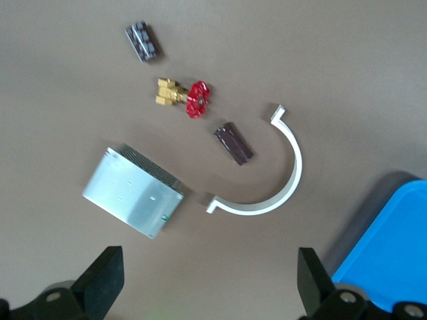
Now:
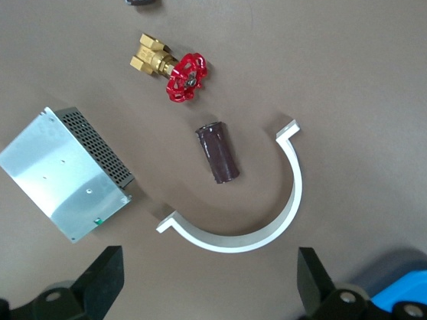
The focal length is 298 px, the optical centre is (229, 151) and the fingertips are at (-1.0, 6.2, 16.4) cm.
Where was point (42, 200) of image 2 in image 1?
[121, 213]
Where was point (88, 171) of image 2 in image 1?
[148, 184]
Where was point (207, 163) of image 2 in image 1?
[228, 154]
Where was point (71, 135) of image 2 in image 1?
[130, 162]
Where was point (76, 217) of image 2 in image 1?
[149, 219]
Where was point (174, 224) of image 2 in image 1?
[219, 204]
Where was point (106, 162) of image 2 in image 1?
[158, 174]
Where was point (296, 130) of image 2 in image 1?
[283, 112]
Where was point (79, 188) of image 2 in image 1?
[145, 198]
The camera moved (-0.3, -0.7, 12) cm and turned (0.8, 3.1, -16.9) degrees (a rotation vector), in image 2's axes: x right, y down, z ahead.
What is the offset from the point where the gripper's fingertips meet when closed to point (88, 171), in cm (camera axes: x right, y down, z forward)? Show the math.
In image 1: (148, 184)
Lens distortion: small
With the camera's turn undone = (148, 184) rotated by (-0.8, -3.1, 16.9) degrees = (124, 161)
Parallax in x = 124 − 88 = 36 px
Pixels from centre = 124 − 229 = -105 px
Depth = (focal length × move right − pixels from centre × move ahead) ÷ parallax = (298 × (-0.3) − (-105) × 12) ÷ 36 = (-89.4 − (-1260)) ÷ 36 = 1170.6 ÷ 36 = 32.5 cm
Right of the camera ≈ -15.5 cm
Down from the camera ≈ 2.3 cm
Offset = (right, down, depth) − fingertips = (-15.5, 2.3, 32.5) − (-1.0, 6.2, 16.4) = (-14.5, -3.9, 16.1) cm
Would the fingertips close on that exact spot? no
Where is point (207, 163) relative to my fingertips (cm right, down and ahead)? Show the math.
In image 1: (228, 154)
Lens distortion: small
With the camera's turn undone = (228, 154) rotated by (-0.8, -3.1, 16.9) degrees = (211, 155)
Parallax in y = 155 − 163 = -8 px, too small to triangulate
Depth ≈ 34.1 cm
Right of the camera = (x − centre x) × depth ÷ focal length = (207 − 229) × 34.1 ÷ 298 = -2.5 cm
Down from the camera = (y − centre y) × depth ÷ focal length = (163 − 151) × 34.1 ÷ 298 = 1.4 cm
Offset = (right, down, depth) − fingertips = (-2.5, 1.4, 34.1) − (-1.0, 6.2, 16.4) = (-1.5, -4.8, 17.7) cm
Would the fingertips close on that exact spot? no
